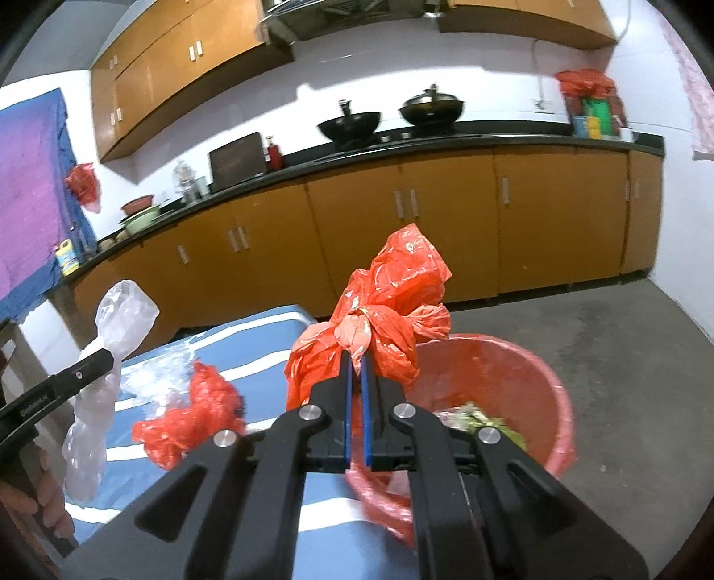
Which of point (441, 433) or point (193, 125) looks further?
point (193, 125)

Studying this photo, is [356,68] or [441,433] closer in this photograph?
[441,433]

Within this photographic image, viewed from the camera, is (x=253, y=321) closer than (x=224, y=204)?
Yes

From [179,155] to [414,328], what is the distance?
2186 mm

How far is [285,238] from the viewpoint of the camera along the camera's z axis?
3.779ft

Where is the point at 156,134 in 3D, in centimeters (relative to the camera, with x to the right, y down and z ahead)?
(-154.0, -121.6, 143.7)

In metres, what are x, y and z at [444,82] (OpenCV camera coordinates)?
(0.499, -1.164, 1.145)

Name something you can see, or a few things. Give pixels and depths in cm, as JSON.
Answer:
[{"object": "knotted red bag", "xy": [384, 312], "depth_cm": 13.3}]

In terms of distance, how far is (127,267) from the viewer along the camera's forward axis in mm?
1177

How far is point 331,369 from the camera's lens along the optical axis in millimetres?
129

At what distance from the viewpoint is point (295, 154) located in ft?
4.800

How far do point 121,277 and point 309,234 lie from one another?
113.9cm

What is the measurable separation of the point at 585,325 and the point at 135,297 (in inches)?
54.71

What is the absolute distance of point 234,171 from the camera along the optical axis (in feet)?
4.916

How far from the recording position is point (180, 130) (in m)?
1.440

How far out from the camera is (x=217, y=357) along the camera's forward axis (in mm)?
458

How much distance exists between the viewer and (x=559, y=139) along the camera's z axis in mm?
745

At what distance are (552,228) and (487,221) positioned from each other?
0.327m
